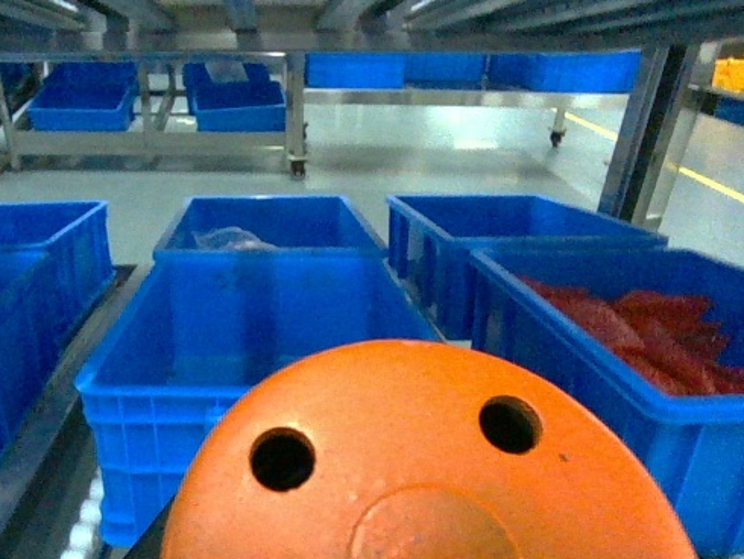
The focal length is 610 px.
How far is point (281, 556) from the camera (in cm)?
7.1
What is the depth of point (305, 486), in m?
0.075
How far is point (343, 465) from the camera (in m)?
0.076
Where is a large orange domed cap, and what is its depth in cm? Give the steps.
Position in the image: (406, 514)
Opposite edges: (170, 514), (674, 514)
Size in pixels = 674 - 170 = 504 px
True size ≈ 6.0 cm
Distance = focal length · true size / size in pixels = 610 · 6.0 / 504 = 7.3 cm
